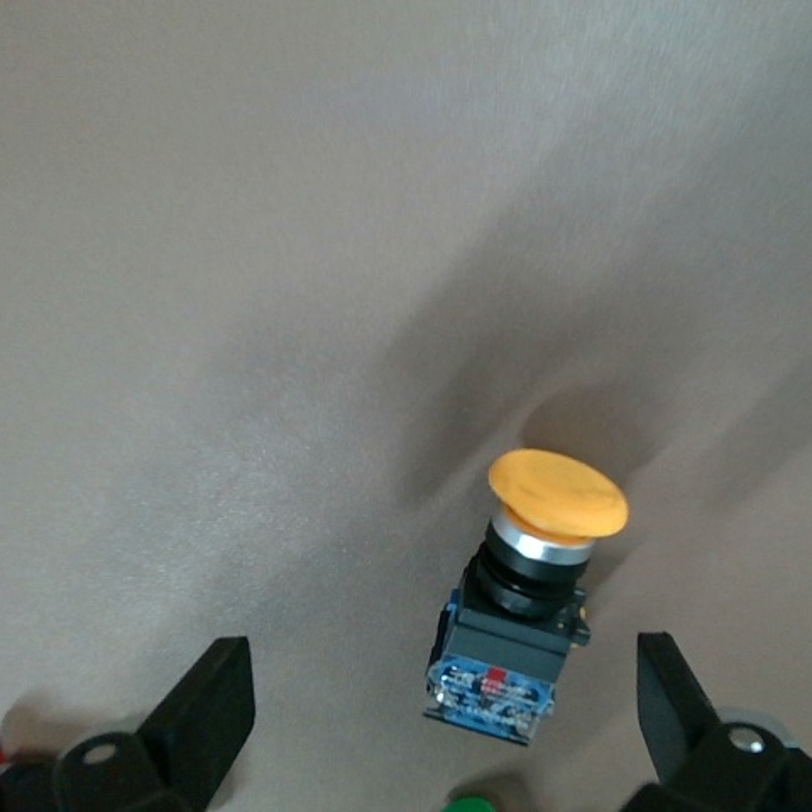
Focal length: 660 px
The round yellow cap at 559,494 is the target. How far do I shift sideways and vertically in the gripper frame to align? 0.029 metres right, then 0.037 metres up.
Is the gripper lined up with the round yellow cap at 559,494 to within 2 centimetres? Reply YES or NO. NO.
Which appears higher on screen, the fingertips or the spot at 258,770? The fingertips.
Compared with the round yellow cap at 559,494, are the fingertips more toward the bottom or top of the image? Bottom.
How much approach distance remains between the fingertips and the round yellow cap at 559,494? Approximately 0.009 metres.
